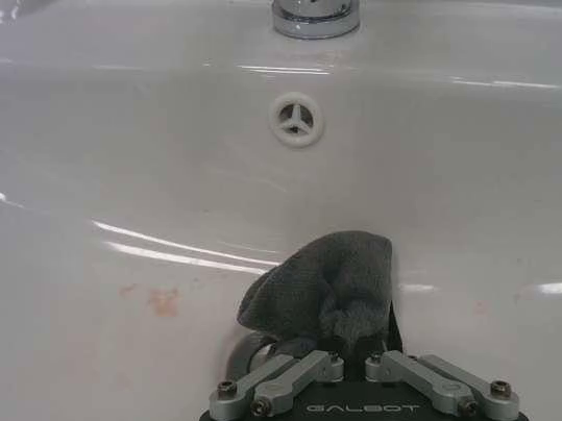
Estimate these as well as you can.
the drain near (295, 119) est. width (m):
0.027
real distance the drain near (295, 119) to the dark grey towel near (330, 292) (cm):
9.0
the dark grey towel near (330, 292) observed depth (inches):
8.1
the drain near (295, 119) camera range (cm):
20.8
